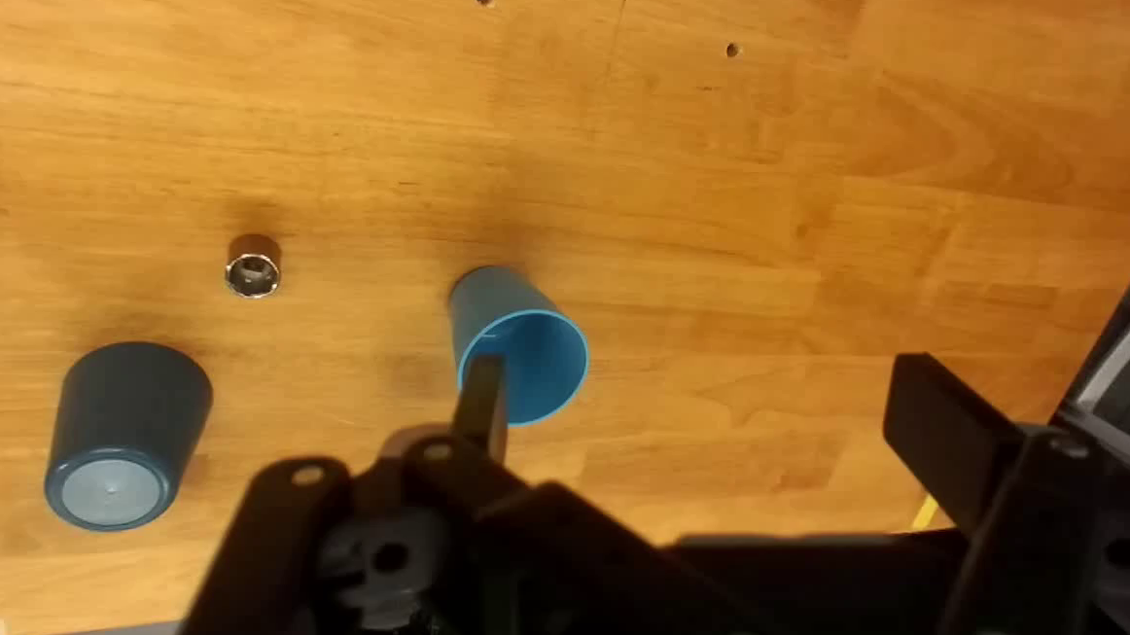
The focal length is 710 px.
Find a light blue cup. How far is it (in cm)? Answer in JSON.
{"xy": [547, 361], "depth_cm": 44.8}
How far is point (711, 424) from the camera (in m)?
0.586
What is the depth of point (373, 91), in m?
0.385
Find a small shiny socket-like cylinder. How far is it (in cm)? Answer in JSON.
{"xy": [254, 259], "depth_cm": 37.6}
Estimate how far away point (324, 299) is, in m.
0.431
